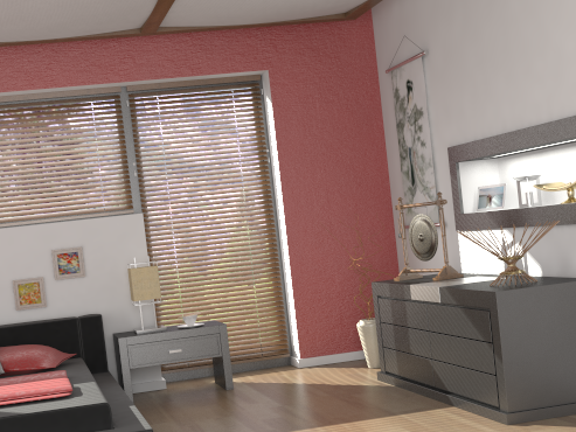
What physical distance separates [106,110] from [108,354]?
1.72m

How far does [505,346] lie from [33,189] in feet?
12.0

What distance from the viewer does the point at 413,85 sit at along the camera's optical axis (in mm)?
6863

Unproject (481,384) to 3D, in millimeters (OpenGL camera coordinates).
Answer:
(924, -808, -4976)

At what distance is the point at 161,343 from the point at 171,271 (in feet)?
2.85

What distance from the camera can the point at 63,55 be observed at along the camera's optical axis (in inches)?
274

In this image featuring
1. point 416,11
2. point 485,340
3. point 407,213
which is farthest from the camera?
point 407,213

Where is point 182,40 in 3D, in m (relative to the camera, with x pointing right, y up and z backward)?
(-0.72, 1.20, -7.16)

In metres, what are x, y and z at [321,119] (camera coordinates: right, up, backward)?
(0.23, 0.68, -7.39)

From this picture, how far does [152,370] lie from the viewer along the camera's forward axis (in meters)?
6.92

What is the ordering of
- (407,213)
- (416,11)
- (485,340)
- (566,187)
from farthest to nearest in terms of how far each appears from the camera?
(407,213)
(416,11)
(566,187)
(485,340)

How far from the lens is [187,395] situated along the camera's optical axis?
656 centimetres

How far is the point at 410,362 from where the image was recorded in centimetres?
587

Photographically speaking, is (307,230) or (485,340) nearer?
(485,340)

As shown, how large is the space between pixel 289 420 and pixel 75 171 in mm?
2695

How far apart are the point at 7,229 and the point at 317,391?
2301 millimetres

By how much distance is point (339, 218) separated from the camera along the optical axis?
7.40 meters

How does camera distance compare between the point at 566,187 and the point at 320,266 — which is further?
the point at 320,266

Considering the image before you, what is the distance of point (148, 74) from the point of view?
709cm

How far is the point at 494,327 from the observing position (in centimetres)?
478

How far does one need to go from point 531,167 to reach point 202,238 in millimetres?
2416

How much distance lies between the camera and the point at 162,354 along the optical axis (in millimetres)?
6506

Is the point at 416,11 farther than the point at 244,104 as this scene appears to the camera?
No
